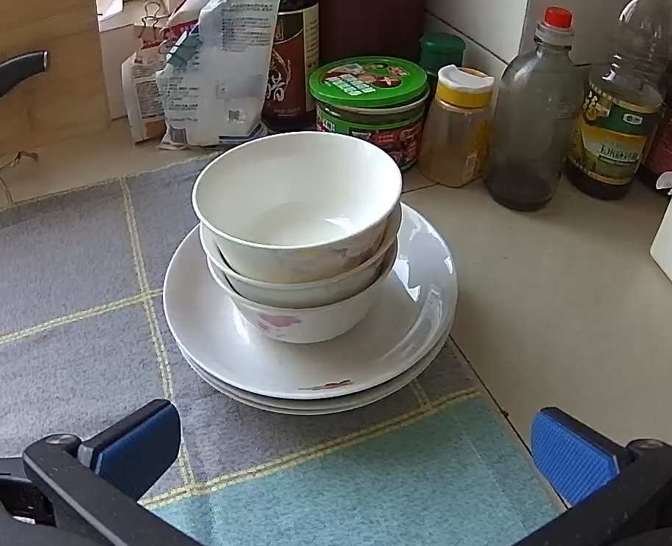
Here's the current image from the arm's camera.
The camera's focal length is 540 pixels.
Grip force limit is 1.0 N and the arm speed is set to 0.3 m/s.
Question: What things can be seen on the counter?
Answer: Bowls, plates, bottles, jars, plastic bags and a cloth

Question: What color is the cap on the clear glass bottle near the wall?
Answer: The cap is red.

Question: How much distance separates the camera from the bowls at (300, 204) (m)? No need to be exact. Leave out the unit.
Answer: 0.32

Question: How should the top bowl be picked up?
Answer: Grip the rim gently and lift straight up

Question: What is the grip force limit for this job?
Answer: The grip force limit is 1.0 N.

